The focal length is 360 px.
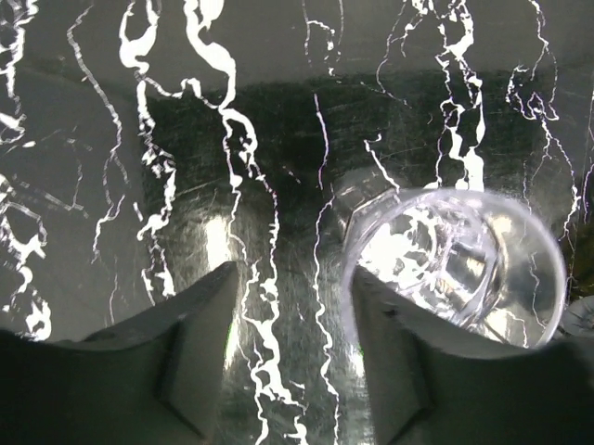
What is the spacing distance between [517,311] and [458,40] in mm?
163

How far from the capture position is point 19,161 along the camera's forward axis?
0.216m

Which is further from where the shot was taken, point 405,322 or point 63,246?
point 63,246

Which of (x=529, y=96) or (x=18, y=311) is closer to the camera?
(x=529, y=96)

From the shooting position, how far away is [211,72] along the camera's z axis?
8.05 inches

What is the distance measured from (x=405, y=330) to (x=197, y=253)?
169 mm

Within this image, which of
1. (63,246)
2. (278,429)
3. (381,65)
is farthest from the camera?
(278,429)

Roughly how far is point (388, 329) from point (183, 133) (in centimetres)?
17.1

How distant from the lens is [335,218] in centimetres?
22.0

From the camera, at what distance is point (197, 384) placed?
0.272 feet

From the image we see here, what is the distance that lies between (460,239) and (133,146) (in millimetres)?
201

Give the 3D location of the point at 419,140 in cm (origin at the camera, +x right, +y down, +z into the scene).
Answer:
(7.0, -5.0, 21.0)

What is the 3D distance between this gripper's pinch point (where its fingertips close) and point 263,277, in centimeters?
8.3

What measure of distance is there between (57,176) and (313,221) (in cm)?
15.8

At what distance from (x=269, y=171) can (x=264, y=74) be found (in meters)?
0.055

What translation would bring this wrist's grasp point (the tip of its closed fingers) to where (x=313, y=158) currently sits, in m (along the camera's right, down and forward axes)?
(0.011, -0.059, 0.064)

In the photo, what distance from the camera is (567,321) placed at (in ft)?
0.745

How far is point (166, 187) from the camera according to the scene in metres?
0.218

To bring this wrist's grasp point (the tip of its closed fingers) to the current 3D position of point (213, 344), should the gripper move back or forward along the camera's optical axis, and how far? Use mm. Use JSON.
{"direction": "back", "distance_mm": 50}

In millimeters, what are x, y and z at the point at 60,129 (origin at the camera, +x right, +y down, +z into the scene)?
(-141, -57, 212)

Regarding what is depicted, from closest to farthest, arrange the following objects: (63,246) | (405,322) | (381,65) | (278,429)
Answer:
(405,322)
(381,65)
(63,246)
(278,429)

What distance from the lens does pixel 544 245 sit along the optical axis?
0.716ft

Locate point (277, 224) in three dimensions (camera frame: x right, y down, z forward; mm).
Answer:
(-13, -1, 221)

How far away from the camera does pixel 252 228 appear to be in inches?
8.75

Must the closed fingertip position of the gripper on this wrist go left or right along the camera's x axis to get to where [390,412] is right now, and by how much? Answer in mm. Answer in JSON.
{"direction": "right", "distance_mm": 24}

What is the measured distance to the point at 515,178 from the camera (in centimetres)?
21.4
